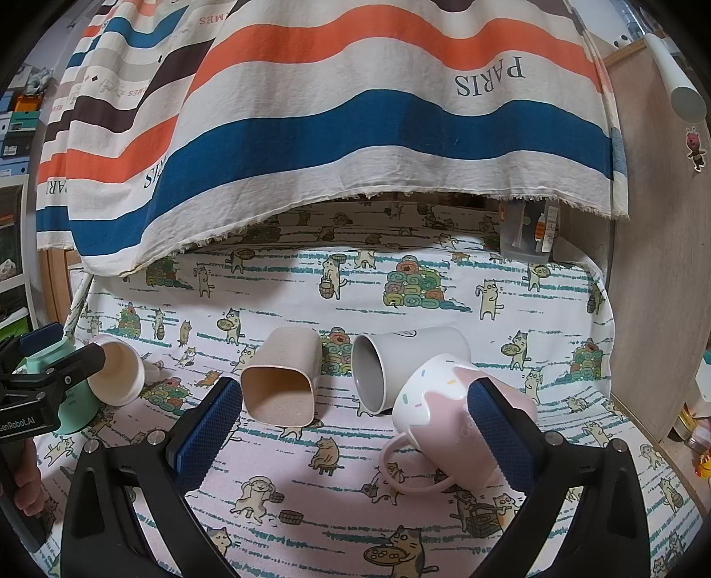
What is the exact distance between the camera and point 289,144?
26.1cm

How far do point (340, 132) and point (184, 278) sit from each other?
1.004 feet

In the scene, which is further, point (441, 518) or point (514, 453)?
point (441, 518)

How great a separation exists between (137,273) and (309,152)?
36.5 cm

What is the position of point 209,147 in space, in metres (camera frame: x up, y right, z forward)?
(0.152, -0.146, 0.213)

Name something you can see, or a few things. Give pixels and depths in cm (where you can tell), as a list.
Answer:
- clear container (529,236)
- wooden panel (658,267)
- beige cup (285,374)
- pink mug (445,427): 16.3 cm

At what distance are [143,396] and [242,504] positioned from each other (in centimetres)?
19.9

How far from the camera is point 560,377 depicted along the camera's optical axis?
298 mm

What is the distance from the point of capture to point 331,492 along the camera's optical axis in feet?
0.55

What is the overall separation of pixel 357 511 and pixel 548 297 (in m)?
0.33

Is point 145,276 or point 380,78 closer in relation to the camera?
point 380,78

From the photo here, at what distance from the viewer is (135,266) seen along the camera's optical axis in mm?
278

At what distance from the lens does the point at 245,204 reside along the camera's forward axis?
244mm

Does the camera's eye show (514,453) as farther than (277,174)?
No

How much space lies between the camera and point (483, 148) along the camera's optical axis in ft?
0.93

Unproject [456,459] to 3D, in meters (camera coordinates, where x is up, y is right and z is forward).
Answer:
(-0.107, 0.068, 0.151)

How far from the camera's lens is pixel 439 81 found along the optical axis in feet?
0.81

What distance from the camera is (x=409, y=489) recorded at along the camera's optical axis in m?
0.16
